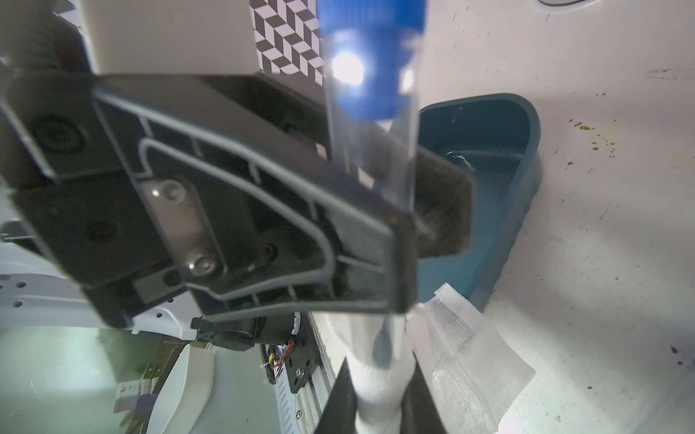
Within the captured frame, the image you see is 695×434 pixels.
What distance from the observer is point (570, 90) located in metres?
0.23

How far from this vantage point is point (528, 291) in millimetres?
199

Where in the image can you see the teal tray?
(489, 179)

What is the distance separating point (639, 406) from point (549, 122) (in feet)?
0.72

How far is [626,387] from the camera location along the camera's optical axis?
5.79 inches

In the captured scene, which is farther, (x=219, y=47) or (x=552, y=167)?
(x=552, y=167)

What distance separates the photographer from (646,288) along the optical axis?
0.15 meters

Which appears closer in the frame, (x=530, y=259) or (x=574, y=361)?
(x=574, y=361)

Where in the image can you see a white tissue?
(451,339)

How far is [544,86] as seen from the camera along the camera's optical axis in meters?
0.25

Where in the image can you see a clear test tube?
[370,94]

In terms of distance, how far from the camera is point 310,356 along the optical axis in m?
0.34

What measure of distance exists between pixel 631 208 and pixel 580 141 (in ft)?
0.23

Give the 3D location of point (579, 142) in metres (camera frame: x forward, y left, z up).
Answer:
(0.213, -0.189, 0.070)

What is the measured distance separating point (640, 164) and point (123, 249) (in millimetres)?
298

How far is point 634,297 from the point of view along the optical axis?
15.8 centimetres

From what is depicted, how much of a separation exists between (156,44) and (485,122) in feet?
0.82

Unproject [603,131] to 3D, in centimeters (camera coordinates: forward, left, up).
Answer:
(20.3, -20.0, 7.6)

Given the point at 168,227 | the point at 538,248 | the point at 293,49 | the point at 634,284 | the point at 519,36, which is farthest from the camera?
the point at 293,49

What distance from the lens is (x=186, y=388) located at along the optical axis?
508 millimetres
